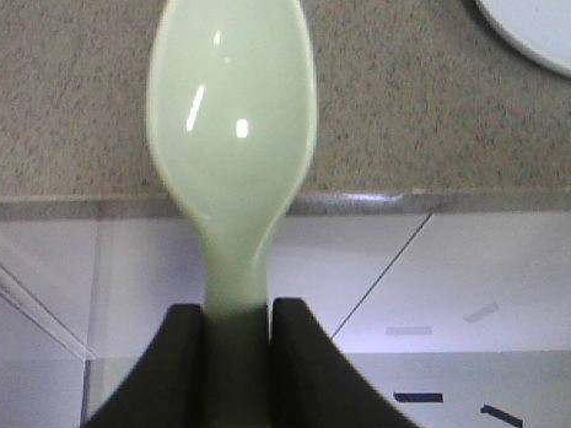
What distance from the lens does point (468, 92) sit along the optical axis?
0.51 meters

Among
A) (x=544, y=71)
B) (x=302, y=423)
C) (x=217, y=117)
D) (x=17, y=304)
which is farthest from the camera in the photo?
(x=17, y=304)

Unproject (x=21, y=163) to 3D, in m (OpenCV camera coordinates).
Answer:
(-0.203, -0.039, 0.451)

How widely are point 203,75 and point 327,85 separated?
0.38 metres

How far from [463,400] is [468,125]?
83.1 cm

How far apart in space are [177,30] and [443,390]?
1.16 metres

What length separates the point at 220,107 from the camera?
132mm

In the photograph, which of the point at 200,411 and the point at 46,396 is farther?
the point at 46,396

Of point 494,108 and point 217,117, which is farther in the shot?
point 494,108

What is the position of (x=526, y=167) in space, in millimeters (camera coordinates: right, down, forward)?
(182, -36, 480)

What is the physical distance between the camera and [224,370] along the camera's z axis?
0.11 m

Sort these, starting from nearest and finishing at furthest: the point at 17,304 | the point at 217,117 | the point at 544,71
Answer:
1. the point at 217,117
2. the point at 544,71
3. the point at 17,304

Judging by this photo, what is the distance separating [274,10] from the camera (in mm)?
135

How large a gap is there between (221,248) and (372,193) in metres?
0.35

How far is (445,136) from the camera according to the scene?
0.49m

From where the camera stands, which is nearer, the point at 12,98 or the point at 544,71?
the point at 12,98

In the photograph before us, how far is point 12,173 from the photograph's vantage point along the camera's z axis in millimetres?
448

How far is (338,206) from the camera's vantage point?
18.37 inches

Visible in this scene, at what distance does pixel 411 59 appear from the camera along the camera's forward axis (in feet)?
1.69

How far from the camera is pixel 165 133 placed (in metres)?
0.13

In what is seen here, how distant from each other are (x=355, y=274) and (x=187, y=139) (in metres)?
0.58

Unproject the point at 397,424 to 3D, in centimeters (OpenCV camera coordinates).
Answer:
(1.4, 2.6, 7.8)

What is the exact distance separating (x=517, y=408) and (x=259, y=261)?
1206 mm
